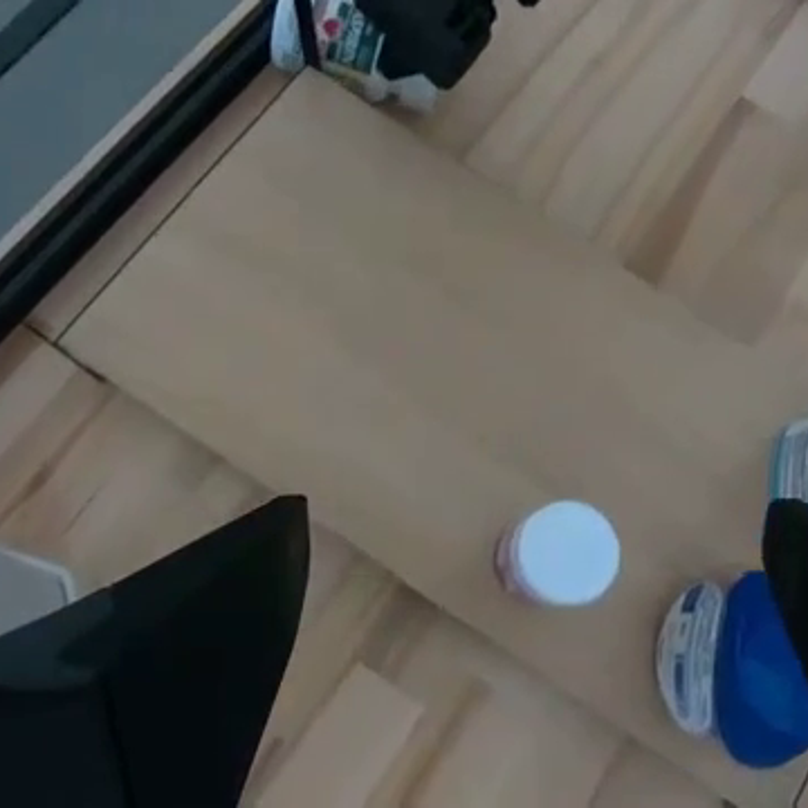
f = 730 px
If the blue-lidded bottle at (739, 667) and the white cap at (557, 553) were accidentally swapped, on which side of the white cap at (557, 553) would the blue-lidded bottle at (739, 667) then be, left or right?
left

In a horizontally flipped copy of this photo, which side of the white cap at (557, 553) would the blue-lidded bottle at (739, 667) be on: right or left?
left

